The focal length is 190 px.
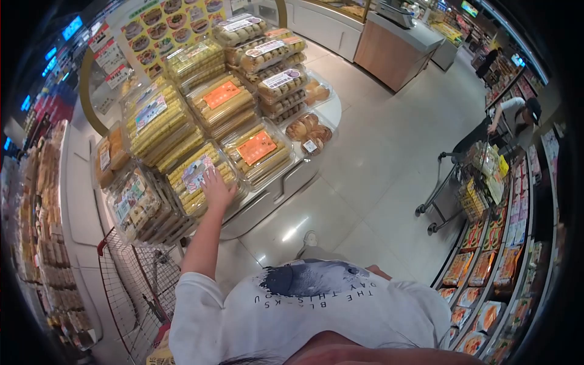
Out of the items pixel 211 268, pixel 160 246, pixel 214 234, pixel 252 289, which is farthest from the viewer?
pixel 160 246

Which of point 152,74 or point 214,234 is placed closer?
point 214,234

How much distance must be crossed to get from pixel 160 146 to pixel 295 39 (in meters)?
0.80

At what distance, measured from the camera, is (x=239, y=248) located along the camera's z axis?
126.7cm

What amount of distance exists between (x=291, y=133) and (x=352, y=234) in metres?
0.86

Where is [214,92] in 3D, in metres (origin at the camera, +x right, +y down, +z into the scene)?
(-0.273, -0.335, 0.618)

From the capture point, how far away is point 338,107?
900mm

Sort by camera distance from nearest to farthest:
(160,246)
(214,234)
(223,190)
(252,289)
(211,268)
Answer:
(252,289), (211,268), (214,234), (223,190), (160,246)

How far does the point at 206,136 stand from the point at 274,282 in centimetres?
56.8

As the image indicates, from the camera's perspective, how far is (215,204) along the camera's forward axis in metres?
0.50

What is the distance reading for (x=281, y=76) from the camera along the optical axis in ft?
2.10

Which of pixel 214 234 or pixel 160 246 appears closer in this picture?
pixel 214 234

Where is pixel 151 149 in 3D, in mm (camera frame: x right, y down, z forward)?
(-414, -94, 461)

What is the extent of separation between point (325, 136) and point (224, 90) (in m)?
0.47

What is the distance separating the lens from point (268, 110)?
73.4 cm

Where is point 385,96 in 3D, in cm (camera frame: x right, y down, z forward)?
(136.9, -115.7, 212.5)

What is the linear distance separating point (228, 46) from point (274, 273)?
2.507 feet

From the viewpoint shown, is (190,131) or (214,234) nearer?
(214,234)

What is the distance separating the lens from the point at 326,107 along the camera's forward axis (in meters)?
0.88

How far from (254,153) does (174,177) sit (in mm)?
309

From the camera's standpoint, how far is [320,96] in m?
0.89

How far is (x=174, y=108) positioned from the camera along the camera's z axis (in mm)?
439

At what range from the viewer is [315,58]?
2.02 metres
